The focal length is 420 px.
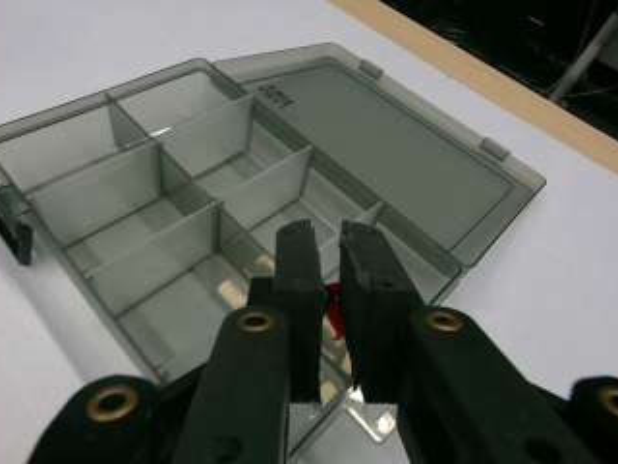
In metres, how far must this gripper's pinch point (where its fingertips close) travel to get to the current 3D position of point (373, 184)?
0.168

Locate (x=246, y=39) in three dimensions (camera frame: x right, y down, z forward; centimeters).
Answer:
(-5.3, -16.3, 35.3)

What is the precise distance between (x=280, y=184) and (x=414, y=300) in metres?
0.163

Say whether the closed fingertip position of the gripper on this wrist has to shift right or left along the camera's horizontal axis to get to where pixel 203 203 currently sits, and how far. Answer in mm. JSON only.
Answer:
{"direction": "left", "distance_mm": 54}

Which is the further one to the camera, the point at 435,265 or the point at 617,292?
the point at 617,292

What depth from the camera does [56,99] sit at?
0.268 m

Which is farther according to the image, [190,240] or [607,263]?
[607,263]

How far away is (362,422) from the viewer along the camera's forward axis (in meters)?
0.185

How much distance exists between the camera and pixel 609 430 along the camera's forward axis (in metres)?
0.051

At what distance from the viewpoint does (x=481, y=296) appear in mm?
239

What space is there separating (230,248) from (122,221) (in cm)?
6.4

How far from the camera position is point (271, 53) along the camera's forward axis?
0.315 metres

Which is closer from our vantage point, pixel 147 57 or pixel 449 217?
pixel 449 217

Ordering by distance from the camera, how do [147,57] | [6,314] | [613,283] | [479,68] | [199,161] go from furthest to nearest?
[479,68] → [147,57] → [613,283] → [199,161] → [6,314]

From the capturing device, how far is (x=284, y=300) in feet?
0.214

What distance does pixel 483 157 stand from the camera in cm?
30.7

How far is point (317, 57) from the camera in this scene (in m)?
0.341

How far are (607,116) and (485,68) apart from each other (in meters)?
1.626

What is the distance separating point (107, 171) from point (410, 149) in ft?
0.654

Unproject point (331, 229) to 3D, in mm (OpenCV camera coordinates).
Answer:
(13, -2, 244)

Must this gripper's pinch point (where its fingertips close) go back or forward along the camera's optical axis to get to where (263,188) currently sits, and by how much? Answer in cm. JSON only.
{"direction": "forward", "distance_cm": 10.1}

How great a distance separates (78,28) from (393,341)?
362 millimetres

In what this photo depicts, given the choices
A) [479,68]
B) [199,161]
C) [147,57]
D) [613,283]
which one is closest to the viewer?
[199,161]

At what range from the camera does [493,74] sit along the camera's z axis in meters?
0.434

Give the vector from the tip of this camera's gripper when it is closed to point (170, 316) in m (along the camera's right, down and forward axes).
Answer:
(-0.069, 0.033, 0.082)

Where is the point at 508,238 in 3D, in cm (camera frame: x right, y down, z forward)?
(12.5, 0.4, 26.9)

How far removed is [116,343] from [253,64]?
22.3cm
